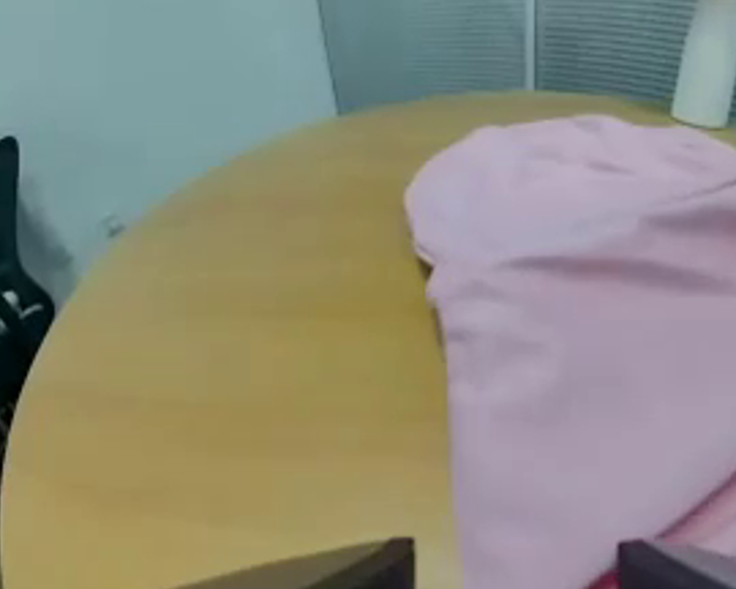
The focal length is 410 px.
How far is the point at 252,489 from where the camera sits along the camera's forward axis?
6.71 inches

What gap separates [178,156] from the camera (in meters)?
1.83

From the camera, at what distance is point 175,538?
161mm

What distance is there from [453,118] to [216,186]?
0.33 m

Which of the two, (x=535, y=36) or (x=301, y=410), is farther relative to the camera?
(x=535, y=36)

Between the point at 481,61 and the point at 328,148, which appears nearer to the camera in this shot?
the point at 328,148

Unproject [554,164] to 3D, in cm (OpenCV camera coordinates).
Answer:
(13.3, -10.1, 28.1)

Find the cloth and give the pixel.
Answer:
[669,350]

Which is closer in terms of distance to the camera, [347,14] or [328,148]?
[328,148]

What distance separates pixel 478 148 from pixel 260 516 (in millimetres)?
287

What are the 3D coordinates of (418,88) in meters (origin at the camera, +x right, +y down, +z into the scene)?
(0.156, -0.809, 1.567)

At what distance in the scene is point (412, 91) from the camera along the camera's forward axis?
1595mm

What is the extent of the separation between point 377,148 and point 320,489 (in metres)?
0.43

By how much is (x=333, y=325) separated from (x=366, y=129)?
1.421ft

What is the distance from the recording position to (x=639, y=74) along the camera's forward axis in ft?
2.93

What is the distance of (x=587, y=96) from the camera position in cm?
64.8

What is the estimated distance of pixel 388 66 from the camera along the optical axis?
1.63 meters

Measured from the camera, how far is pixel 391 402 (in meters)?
0.19
